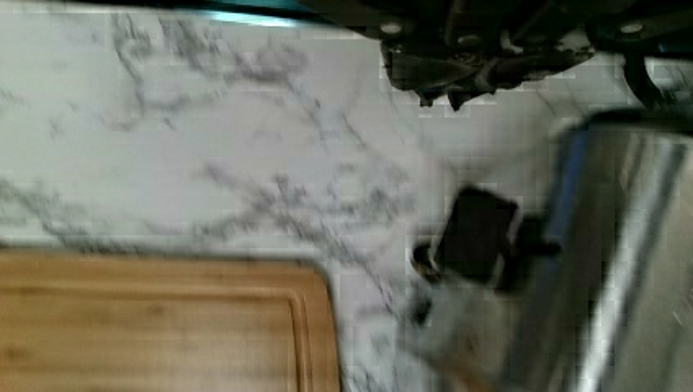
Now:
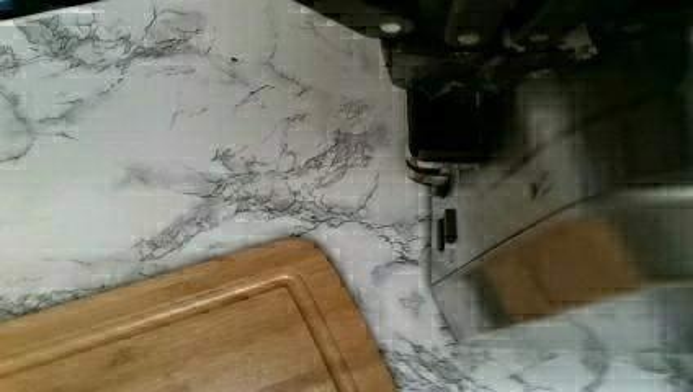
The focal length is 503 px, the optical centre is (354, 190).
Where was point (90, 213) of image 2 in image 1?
[168, 190]
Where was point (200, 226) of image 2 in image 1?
[244, 228]
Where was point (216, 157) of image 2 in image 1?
[275, 178]
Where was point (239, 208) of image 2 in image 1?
[278, 224]
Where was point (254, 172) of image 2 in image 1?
[299, 200]
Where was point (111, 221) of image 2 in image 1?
[181, 201]
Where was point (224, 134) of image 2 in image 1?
[287, 162]
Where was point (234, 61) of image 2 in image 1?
[317, 104]
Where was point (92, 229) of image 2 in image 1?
[165, 203]
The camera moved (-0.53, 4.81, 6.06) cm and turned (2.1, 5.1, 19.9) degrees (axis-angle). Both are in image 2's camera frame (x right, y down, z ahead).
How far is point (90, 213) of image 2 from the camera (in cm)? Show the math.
Same point in image 1: (168, 190)
Lens distortion: small
With the camera's turn undone = (168, 190) rotated by (-2.1, -5.1, -19.9) degrees = (130, 282)
Parallax in y = 282 - 213 = 69 px
Pixels from centre = 282 - 190 = 92 px
Depth = (focal length × move down - pixels from centre × move ahead) / parallax = (503 × 4.81 - 92 × 6.06) / 69 = (2419.43 - 557.52) / 69 = 1861.91 / 69 = 27.0 cm
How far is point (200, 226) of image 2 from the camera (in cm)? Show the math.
Same point in image 1: (244, 228)
Lens distortion: small
With the camera's turn undone = (244, 228) rotated by (-2.1, -5.1, -19.9) degrees = (220, 291)
Parallax in y = 291 - 226 = 65 px
Pixels from centre = 291 - 190 = 101 px
Depth = (focal length × move down - pixels from centre × move ahead) / parallax = (503 × 4.81 - 101 × 6.06) / 65 = (2419.43 - 612.06) / 65 = 1807.37 / 65 = 27.8 cm
